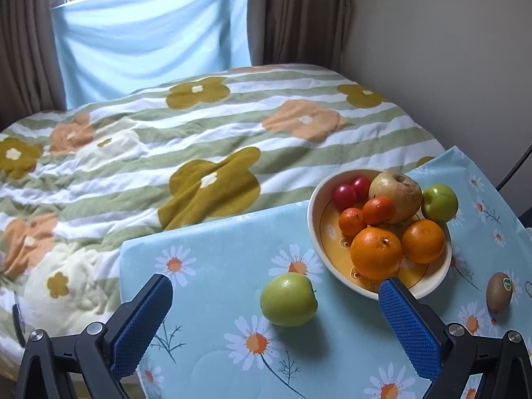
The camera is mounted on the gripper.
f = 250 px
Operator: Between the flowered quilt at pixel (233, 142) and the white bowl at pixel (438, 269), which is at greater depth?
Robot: The flowered quilt
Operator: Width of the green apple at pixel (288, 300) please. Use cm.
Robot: 5 cm
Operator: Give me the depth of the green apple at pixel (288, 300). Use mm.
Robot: 205 mm
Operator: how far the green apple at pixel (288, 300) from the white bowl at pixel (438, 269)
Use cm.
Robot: 19 cm
